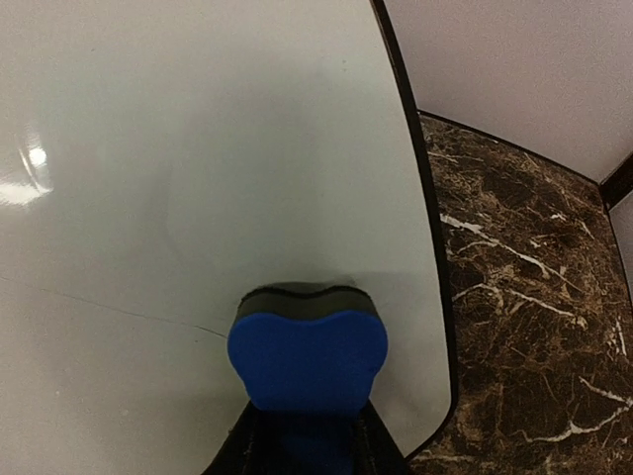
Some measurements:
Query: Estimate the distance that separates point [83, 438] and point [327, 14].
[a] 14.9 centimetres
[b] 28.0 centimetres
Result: [a]
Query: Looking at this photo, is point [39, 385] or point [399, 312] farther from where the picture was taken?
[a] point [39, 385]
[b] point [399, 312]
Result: [b]
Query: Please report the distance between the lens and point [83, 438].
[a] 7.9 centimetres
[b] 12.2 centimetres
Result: [a]
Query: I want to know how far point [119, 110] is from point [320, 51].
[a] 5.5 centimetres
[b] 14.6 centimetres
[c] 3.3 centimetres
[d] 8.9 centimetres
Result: [a]
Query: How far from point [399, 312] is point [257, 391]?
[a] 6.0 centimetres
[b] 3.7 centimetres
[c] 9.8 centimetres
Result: [a]
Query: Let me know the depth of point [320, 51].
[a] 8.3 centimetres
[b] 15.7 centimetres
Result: [a]
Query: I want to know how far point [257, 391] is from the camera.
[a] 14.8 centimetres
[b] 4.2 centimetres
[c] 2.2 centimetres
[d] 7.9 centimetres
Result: [d]
